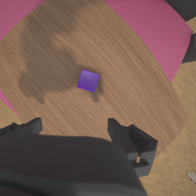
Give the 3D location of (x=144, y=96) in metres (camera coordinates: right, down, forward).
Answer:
(0.106, -0.004, 0.257)

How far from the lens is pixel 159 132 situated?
0.896 ft

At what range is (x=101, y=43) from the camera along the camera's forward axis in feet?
0.765

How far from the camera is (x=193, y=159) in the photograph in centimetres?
136.8

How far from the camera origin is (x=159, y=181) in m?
1.297

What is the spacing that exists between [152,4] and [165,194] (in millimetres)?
2500

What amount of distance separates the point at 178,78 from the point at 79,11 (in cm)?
134.4

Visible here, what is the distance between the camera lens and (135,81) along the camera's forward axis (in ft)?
0.822

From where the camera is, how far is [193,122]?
4.129ft

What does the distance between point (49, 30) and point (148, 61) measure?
0.763 feet

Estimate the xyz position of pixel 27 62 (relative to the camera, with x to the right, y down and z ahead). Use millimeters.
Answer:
(-149, -77, 216)

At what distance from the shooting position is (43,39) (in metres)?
0.215

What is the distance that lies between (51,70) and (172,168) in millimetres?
1940

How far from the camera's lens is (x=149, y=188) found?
128.6cm

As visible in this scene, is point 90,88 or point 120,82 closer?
point 90,88

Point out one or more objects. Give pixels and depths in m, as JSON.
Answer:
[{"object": "block", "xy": [88, 81], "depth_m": 0.204}]

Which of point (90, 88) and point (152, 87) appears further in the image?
point (152, 87)
